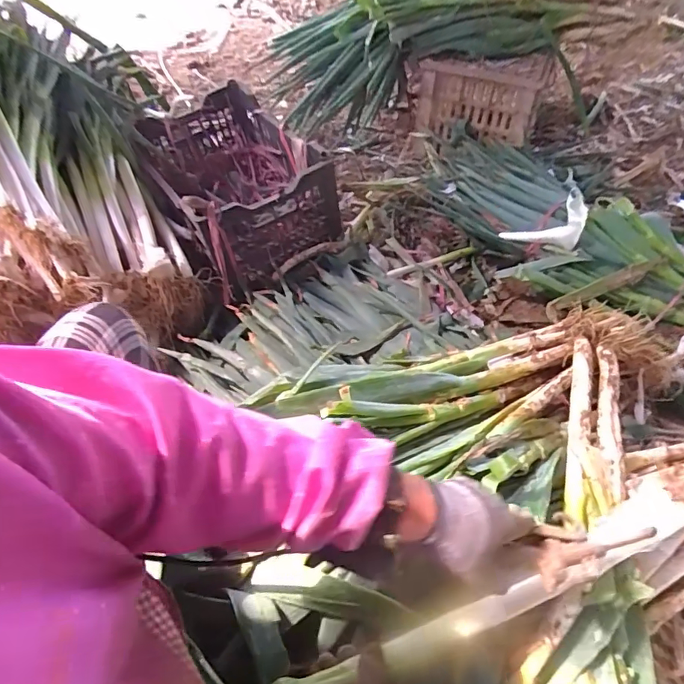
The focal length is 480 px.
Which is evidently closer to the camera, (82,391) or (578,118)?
(82,391)

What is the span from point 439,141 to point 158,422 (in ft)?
4.211

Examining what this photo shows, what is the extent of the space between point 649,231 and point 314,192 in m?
0.727

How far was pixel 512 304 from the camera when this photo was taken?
1.184 m

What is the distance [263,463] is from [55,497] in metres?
0.135

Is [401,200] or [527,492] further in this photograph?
[401,200]

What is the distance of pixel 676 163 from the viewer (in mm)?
1506

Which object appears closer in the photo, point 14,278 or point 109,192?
point 14,278

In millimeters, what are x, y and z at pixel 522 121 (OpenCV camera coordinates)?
(482, -583, 1301)

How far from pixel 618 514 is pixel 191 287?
0.861 meters

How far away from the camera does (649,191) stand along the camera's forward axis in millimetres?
1416

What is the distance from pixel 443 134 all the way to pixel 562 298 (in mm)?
640

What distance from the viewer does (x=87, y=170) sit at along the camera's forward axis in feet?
3.730

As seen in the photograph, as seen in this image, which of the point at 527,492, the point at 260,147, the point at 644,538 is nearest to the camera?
the point at 644,538

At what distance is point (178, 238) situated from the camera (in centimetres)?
115.2

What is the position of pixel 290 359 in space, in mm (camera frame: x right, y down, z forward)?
(-95, 34, 918)

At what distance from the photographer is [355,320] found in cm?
102.2

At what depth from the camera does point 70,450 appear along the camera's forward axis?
0.270 metres

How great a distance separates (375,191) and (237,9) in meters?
1.523

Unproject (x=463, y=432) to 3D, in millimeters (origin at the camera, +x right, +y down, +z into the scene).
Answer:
(184, 137, 711)

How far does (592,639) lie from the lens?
47.8 centimetres

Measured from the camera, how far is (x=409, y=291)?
1119 millimetres

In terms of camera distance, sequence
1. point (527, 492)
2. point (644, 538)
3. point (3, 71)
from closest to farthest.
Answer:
point (644, 538) < point (527, 492) < point (3, 71)
